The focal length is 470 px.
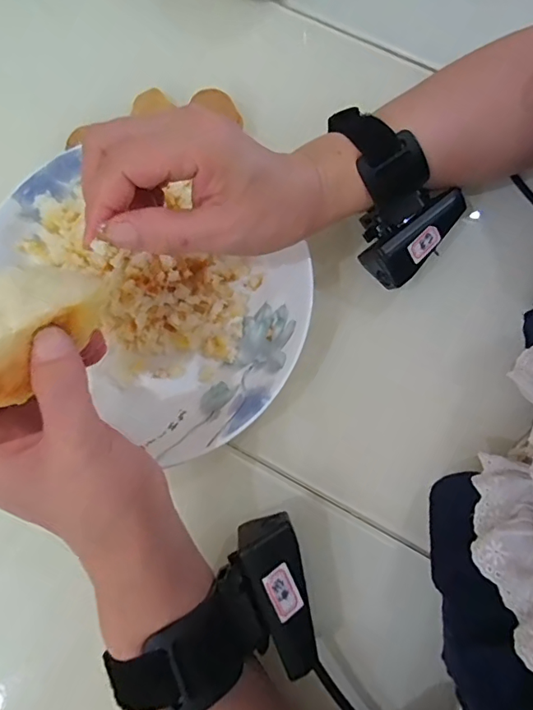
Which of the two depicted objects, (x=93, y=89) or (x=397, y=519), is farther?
(x=93, y=89)

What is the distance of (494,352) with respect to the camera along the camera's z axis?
0.955 feet

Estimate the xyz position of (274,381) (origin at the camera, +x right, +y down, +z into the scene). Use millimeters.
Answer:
(6, 13, 272)

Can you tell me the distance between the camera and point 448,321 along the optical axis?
29.7cm

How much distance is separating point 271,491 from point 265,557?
0.159ft

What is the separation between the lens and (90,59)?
42.5cm

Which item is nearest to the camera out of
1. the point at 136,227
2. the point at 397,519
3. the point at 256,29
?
the point at 136,227

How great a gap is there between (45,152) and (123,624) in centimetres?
43.3

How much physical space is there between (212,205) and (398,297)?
14.9cm

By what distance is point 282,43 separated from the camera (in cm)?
36.3

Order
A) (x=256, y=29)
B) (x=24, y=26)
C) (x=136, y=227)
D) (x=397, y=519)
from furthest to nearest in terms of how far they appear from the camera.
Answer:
(x=24, y=26) > (x=256, y=29) > (x=397, y=519) > (x=136, y=227)

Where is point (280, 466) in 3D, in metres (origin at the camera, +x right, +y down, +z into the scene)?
(0.011, 0.066, 0.303)

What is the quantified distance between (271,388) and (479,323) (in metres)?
0.141

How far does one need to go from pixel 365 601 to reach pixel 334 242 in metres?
0.217

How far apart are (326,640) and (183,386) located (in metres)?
0.166

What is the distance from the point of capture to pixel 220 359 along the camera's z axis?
30.1 centimetres

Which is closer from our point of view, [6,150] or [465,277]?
[465,277]

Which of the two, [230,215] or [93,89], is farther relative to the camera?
[93,89]

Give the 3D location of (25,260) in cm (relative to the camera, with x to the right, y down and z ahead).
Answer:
(-14.9, -6.2, 30.7)

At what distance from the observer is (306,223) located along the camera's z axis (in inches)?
9.04

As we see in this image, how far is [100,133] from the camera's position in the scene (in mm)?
205

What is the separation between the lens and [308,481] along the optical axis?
0.990ft

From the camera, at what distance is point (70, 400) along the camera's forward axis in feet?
0.674
